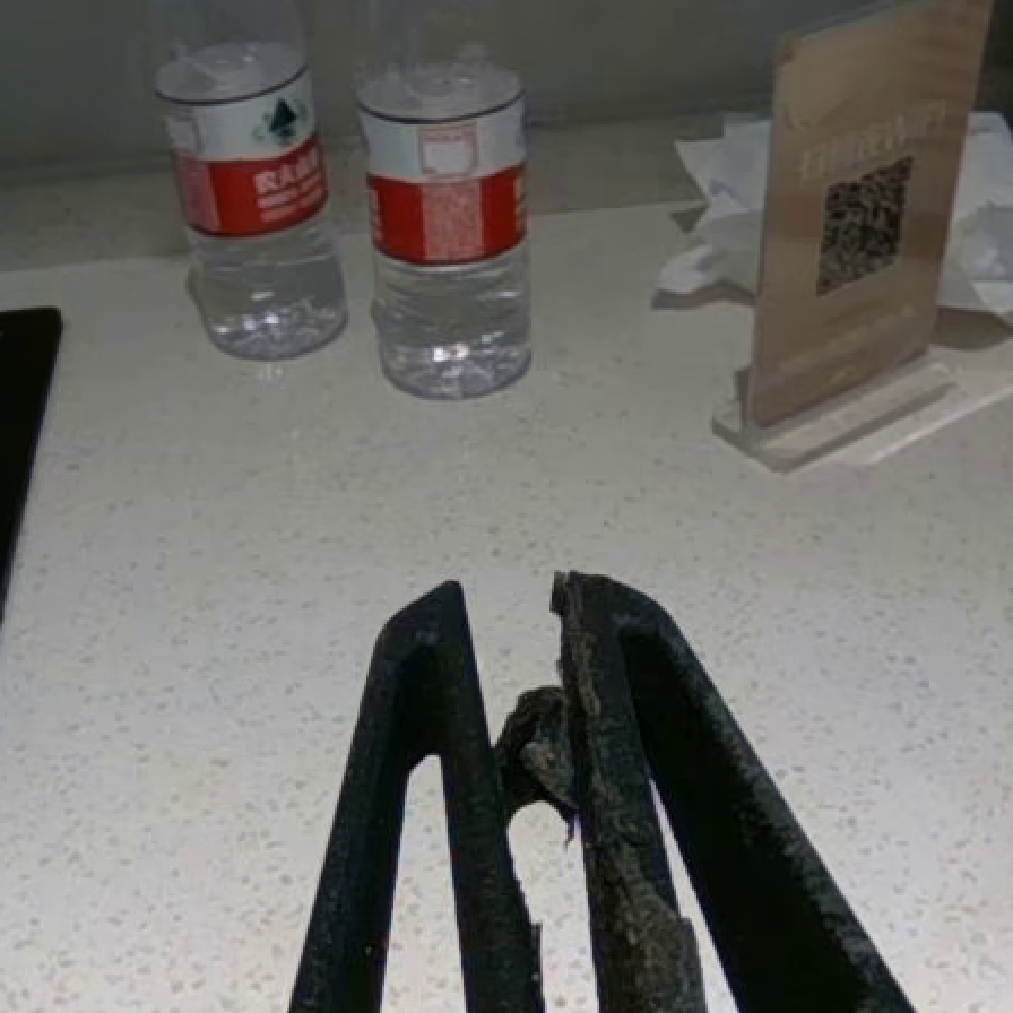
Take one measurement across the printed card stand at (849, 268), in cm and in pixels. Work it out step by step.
True size ≈ 16.4 cm
Edge pixels: (831, 451), (877, 6)
Size in pixels = sqrt((877 - 831)^2 + (451 - 6)^2) = 447 px
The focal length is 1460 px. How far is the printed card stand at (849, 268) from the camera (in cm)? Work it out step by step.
Depth = focal length * true size / size in pixels = 1460 * 16.4 / 447 = 53.6 cm
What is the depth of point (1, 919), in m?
0.42
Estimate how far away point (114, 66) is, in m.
0.70
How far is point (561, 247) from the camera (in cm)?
72.2
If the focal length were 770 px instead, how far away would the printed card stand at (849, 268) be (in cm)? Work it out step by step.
Depth = focal length * true size / size in pixels = 770 * 16.4 / 447 = 28.3 cm
